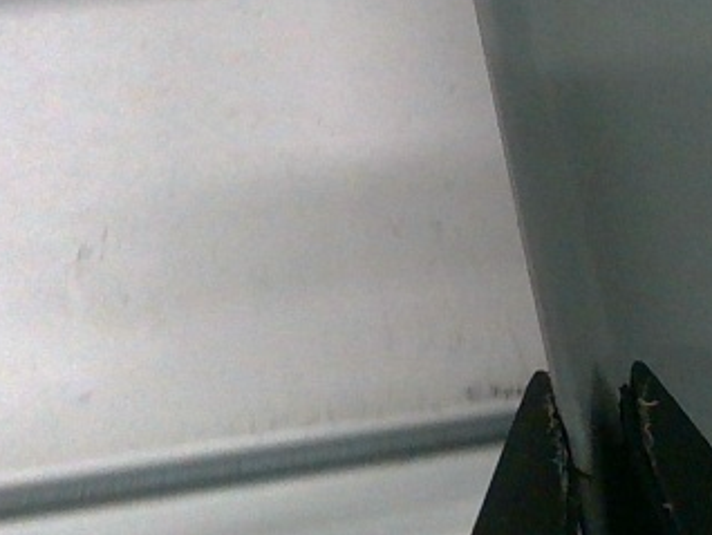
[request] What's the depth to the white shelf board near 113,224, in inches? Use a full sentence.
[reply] The distance between the lens and the white shelf board near 113,224 is 8.9in.
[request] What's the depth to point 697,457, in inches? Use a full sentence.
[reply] The distance between the lens and point 697,457 is 3.1in.
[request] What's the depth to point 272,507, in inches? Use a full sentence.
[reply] The distance between the lens and point 272,507 is 7.7in.
